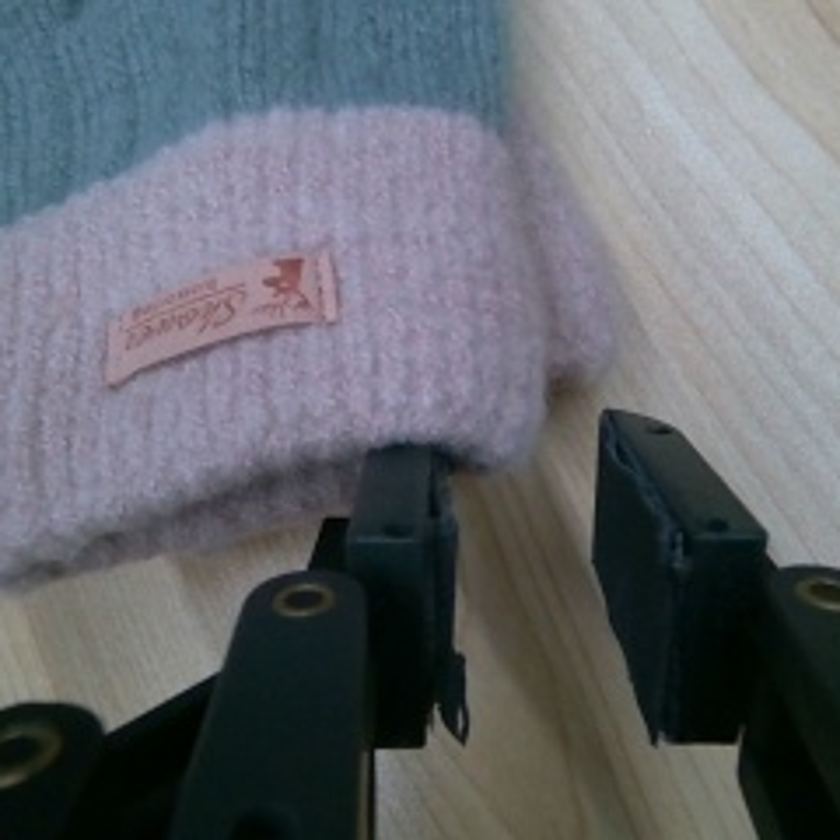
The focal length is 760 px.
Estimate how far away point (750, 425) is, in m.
0.124
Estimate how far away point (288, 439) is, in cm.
9.4
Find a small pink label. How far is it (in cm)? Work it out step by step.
Location: (222, 316)
Edge pixels: (110, 344), (335, 278)
Span in the image = √((335 − 110)² + (344 − 278)²) = 234 px
Actual span ≈ 3.2 cm
Distance from the camera = focal length × actual span ÷ span in the image = 760 × 3.2 ÷ 234 = 10.4 cm
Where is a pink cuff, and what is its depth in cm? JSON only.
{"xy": [239, 418], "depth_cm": 9.7}
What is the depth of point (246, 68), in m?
0.116
